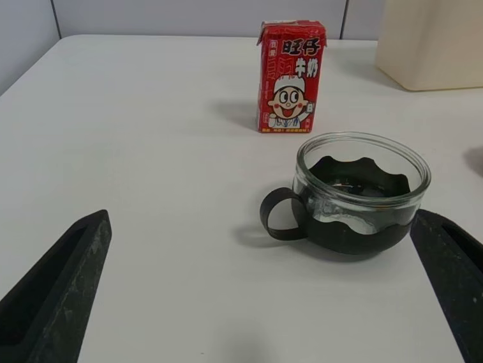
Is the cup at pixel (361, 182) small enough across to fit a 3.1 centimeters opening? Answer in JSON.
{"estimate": false}
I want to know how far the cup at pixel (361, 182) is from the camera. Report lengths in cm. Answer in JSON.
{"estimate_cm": 28}
